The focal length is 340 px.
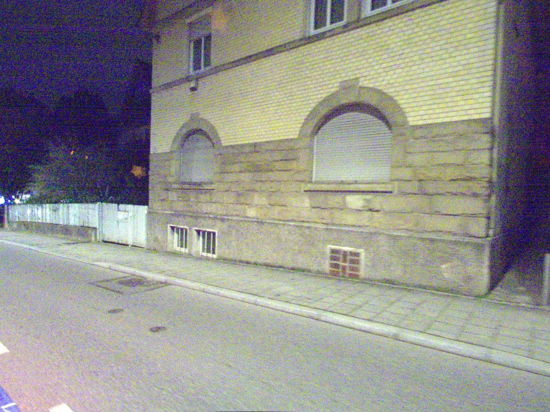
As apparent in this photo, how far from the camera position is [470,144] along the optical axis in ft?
18.0

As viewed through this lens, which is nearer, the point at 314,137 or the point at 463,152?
the point at 463,152

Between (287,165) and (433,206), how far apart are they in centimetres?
301

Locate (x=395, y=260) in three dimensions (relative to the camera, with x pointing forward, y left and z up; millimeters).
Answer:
(6067, -2065, -918)

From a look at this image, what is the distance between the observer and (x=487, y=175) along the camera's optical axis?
5.32m

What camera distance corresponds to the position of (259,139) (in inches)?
317

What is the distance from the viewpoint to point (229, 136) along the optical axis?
28.3 ft

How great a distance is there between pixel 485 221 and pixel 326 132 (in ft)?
10.9

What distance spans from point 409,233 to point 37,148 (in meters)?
31.8

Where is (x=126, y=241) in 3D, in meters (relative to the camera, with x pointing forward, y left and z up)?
(11.84, 5.26, -1.24)

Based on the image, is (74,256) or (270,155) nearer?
(270,155)

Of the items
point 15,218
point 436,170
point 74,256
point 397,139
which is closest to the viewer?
point 436,170

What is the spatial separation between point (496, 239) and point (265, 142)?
4733mm

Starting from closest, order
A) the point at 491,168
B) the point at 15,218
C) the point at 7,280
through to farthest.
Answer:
the point at 491,168 < the point at 7,280 < the point at 15,218

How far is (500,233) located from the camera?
18.5ft

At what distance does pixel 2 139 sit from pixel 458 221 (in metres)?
31.9

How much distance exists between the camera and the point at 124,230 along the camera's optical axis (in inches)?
469

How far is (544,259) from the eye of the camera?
8204mm

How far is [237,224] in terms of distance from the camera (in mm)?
8415

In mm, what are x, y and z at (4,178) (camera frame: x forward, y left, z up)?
(28231, 23453, 2359)

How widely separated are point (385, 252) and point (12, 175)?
3202 centimetres

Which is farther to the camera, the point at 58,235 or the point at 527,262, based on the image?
the point at 58,235

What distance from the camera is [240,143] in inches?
332
